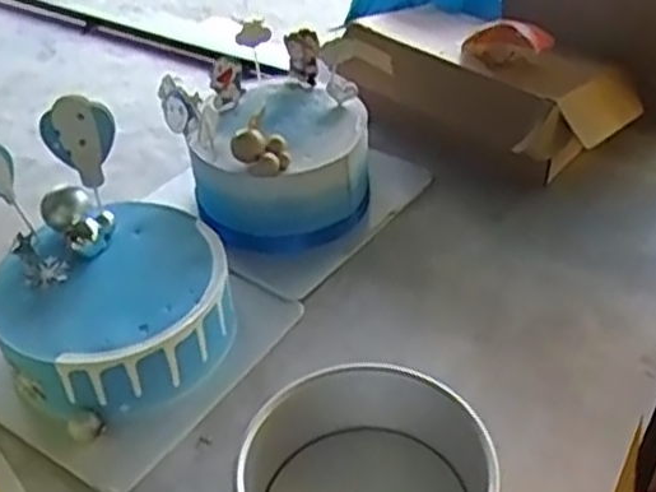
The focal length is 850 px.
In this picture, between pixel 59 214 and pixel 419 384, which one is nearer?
pixel 419 384

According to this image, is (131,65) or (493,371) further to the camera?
(131,65)

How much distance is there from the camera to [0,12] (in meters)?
2.691

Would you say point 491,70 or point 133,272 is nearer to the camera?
point 133,272

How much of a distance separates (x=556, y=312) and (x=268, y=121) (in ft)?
1.208

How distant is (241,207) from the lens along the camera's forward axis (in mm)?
945

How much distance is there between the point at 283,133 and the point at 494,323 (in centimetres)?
30.3

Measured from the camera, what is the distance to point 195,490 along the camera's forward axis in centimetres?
72.8

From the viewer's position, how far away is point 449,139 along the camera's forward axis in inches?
38.99

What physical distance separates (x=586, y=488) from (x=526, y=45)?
0.515 m

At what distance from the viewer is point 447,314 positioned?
0.873 metres

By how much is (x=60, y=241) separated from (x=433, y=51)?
483 mm

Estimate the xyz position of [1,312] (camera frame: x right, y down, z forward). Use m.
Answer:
(-0.294, 0.060, 0.779)

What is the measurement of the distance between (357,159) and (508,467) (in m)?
0.378

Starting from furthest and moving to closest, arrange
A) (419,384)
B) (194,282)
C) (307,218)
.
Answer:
(307,218)
(194,282)
(419,384)

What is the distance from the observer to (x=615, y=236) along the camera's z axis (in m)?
0.952

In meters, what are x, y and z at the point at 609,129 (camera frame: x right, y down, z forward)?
(0.358, -0.148, 1.060)

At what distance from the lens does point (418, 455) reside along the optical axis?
677mm

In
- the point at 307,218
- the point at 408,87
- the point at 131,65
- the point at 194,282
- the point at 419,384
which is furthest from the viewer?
the point at 131,65

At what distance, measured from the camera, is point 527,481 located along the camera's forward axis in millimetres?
711

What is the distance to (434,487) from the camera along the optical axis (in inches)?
26.49

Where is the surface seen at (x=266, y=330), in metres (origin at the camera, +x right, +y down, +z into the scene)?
(-0.061, 0.085, 0.855)

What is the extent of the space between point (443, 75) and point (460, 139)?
0.257 feet
